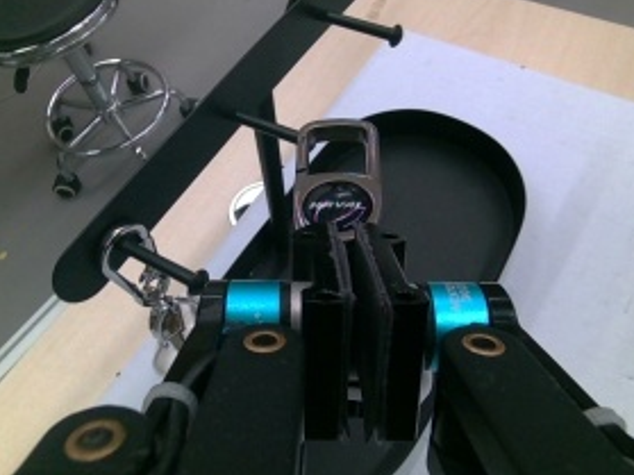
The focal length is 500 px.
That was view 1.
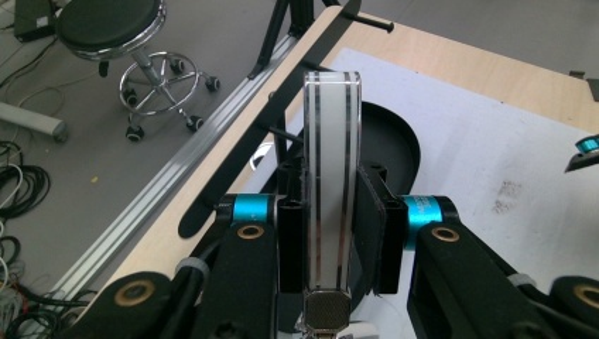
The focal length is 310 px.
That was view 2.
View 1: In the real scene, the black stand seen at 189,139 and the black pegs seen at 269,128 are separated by 30 millimetres, point to point.
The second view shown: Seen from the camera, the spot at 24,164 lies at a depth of 1212 millimetres.
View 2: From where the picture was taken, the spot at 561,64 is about 1300 millimetres away.
